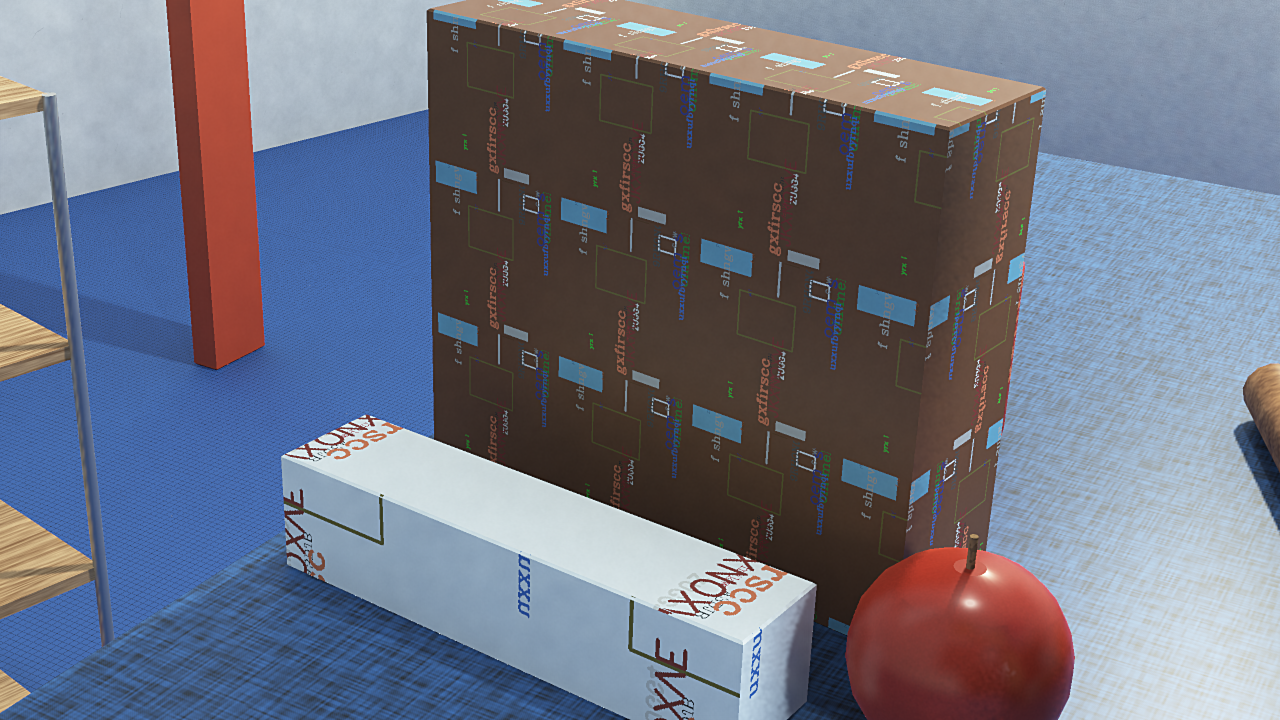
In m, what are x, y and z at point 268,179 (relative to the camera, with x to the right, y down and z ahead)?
(-0.819, -0.398, 3.854)

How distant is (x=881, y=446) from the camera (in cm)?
53.9

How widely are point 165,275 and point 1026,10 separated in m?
1.96

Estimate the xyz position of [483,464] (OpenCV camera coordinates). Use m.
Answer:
(-0.052, 0.035, 0.582)

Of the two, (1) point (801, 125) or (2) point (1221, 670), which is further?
(2) point (1221, 670)

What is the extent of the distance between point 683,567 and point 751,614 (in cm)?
3.1

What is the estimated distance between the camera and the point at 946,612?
0.48 meters

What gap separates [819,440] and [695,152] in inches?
3.90

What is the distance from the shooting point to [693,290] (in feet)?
1.86

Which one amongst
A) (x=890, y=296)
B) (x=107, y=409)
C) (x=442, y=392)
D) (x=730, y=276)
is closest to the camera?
(x=890, y=296)

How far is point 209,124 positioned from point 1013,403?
2240mm

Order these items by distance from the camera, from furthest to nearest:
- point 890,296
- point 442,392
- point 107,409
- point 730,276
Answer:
1. point 107,409
2. point 442,392
3. point 730,276
4. point 890,296

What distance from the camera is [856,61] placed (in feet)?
1.82

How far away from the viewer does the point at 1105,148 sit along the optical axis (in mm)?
3871

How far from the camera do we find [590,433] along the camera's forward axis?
2.024ft

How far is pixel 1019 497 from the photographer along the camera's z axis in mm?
664

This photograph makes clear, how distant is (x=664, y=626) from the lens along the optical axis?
1.657 ft

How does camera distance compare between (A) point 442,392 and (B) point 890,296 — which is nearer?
(B) point 890,296

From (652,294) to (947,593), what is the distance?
15.0 cm

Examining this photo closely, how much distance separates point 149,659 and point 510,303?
0.17 m

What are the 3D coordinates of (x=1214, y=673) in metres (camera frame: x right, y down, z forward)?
(0.184, 0.100, 0.560)

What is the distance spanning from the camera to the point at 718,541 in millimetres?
595

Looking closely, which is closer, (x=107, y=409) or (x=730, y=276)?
(x=730, y=276)
